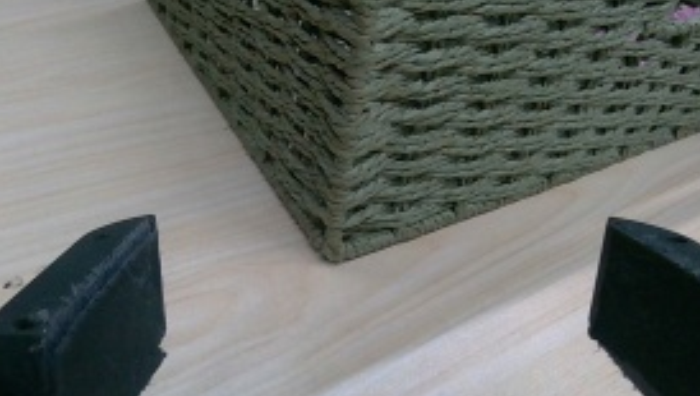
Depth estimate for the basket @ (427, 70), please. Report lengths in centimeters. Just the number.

18

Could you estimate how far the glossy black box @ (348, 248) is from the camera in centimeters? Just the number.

not found

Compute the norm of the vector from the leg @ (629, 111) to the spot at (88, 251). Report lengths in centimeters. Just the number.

no leg in view

